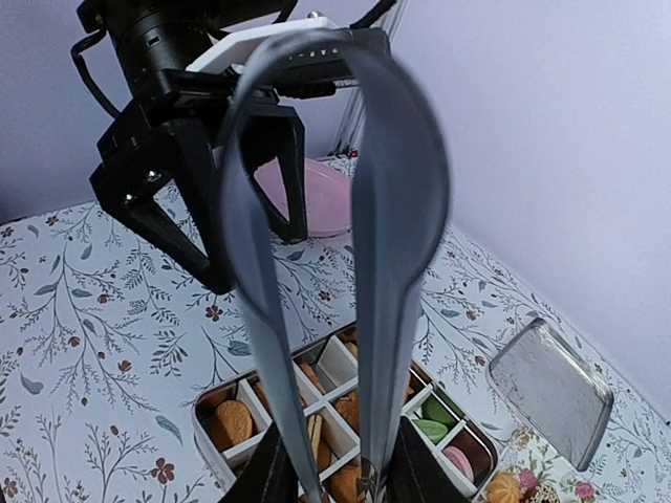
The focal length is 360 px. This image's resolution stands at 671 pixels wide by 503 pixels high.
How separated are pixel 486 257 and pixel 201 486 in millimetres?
542

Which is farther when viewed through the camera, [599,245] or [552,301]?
[552,301]

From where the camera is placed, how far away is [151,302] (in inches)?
12.54

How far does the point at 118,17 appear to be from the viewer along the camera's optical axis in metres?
0.151

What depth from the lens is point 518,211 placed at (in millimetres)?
552

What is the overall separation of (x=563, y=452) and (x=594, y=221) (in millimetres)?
349

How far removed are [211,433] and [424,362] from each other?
231mm

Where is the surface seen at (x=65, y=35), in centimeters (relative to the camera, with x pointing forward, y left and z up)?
(29.0, 32.8, 25.8)

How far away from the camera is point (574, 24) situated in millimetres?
391

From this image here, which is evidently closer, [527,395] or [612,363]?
[527,395]

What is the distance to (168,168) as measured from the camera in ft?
0.432

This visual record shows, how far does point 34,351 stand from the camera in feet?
0.754

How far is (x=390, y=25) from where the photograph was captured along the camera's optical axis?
0.605 meters

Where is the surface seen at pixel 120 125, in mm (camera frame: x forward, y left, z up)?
(140, 102, 58)

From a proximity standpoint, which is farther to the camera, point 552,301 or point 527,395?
point 552,301

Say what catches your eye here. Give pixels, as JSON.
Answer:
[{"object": "pink dish", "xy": [314, 194]}]

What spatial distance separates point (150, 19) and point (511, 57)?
54.6 centimetres

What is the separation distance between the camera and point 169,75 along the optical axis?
0.132 metres
